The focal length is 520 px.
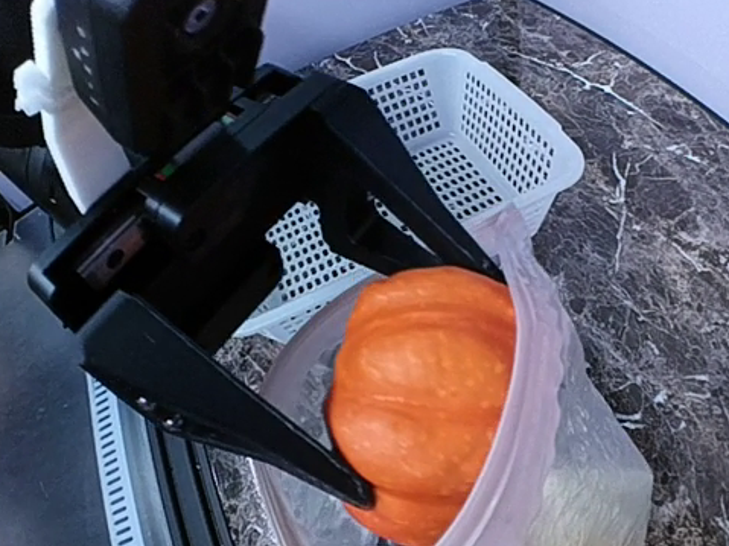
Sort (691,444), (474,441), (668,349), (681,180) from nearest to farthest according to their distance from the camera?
1. (474,441)
2. (691,444)
3. (668,349)
4. (681,180)

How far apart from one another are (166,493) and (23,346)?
0.34m

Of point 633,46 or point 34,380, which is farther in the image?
point 633,46

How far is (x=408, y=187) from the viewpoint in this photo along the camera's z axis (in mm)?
142

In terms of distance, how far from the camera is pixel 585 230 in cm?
49.6

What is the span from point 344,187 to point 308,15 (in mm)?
755

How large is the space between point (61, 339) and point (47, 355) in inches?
1.09

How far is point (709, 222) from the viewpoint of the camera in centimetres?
46.3

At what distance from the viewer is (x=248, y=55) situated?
101 mm

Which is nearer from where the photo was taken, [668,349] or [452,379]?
[452,379]

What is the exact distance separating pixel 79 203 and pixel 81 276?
21 millimetres

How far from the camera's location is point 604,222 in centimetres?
49.5

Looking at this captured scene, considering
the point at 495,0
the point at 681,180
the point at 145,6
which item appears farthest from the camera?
the point at 495,0

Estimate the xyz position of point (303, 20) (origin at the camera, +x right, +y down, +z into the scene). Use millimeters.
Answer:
(-98, -421, 796)

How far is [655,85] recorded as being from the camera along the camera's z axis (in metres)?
0.60

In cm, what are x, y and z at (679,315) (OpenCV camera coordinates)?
(28.7, 3.5, 41.6)

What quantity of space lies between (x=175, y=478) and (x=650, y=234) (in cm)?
52.1

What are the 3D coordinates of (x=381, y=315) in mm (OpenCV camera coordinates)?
(4, 10, 127)

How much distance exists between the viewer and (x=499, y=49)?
0.72 meters

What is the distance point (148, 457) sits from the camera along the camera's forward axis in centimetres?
45.9

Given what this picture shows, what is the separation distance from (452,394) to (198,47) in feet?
0.29

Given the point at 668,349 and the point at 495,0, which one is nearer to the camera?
the point at 668,349

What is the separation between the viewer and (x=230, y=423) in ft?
0.37
